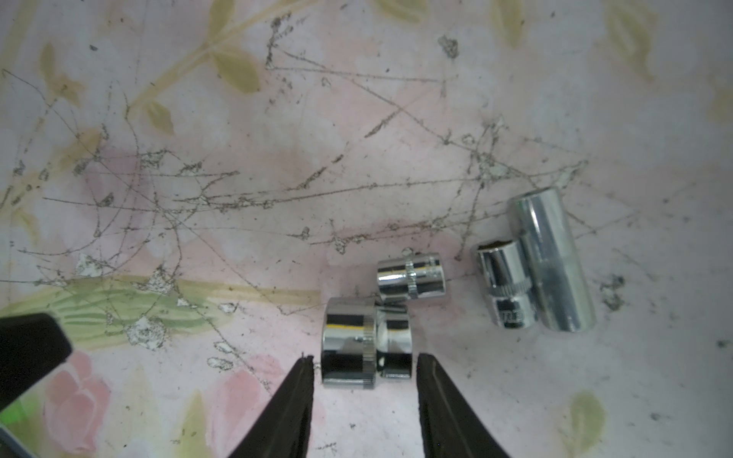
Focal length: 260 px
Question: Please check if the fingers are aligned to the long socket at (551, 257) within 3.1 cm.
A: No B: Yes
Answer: A

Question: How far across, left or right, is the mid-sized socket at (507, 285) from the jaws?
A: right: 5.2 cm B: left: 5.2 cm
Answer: A

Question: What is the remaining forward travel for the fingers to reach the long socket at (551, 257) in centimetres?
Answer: 1.4 cm.

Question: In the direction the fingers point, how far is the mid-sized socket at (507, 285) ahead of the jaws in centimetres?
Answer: 1.2 cm.

